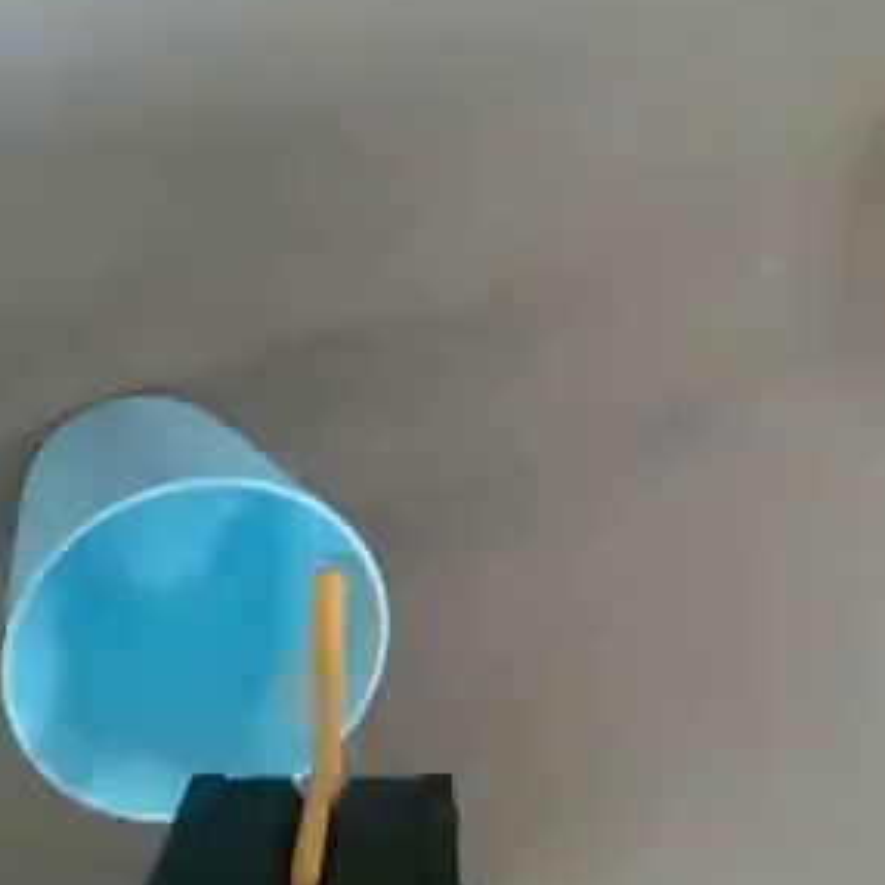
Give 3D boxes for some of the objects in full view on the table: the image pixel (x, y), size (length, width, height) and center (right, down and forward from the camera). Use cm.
1. blue cup: [159, 632], [7.9, 7.3, 8.6], [-6.1, 2.8, 26.7] cm

